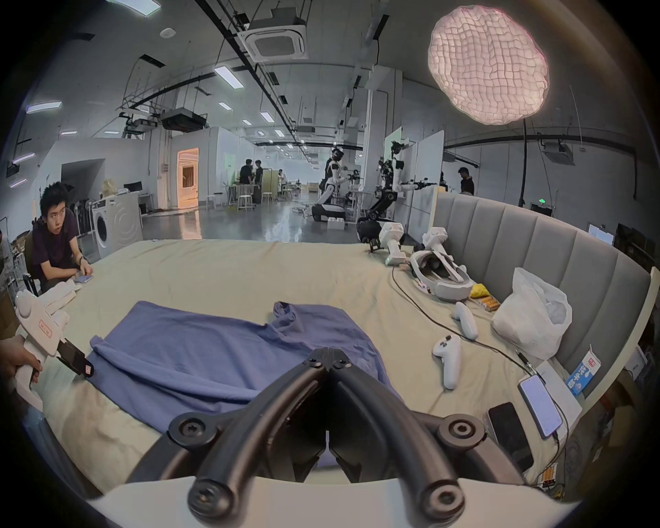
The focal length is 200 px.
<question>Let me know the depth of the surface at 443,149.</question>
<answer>2.01 m</answer>
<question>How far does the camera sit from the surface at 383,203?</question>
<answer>2.57 m</answer>
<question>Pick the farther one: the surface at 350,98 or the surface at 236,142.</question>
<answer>the surface at 236,142</answer>
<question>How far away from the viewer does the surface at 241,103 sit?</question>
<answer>4.79 m</answer>
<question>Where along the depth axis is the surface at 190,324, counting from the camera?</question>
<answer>0.37 m</answer>
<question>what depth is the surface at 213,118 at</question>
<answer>4.95 m</answer>
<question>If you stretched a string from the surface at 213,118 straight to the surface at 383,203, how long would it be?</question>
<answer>7.15 m</answer>
